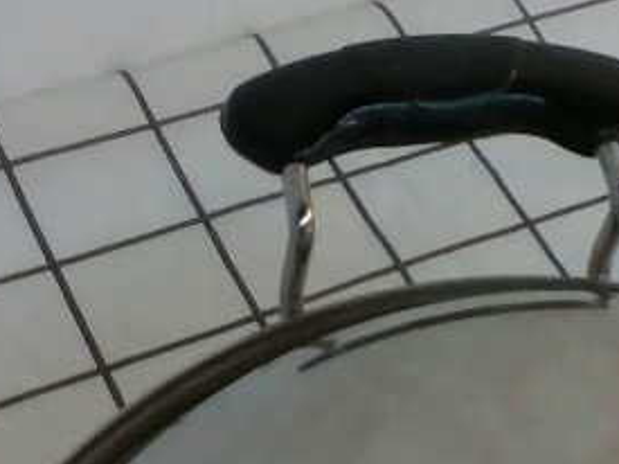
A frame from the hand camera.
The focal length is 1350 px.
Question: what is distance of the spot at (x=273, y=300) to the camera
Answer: 44.3 cm

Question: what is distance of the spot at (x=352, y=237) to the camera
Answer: 46.6 cm

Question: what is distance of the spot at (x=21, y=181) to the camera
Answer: 47.7 cm

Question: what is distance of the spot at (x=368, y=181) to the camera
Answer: 48.4 cm

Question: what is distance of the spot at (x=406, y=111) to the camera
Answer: 28.3 cm

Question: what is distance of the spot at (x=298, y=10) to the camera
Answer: 52.4 cm

